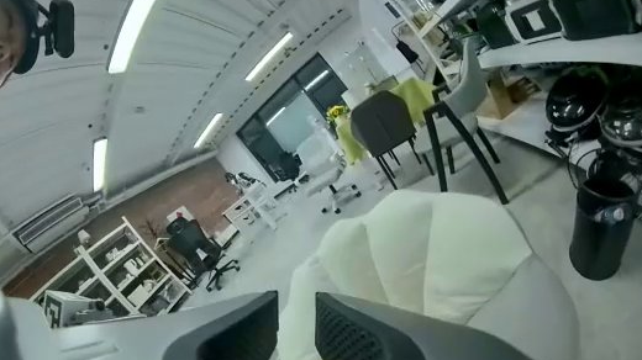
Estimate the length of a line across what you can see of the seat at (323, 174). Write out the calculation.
Physical size ≈ 88.5 cm
Edge pixels: (305, 139), (339, 204)
Size in the image = sqrt((339 - 305)^2 + (204 - 139)^2) = 73 px
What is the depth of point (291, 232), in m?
2.547
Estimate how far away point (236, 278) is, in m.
2.439
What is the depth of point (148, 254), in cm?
298.6
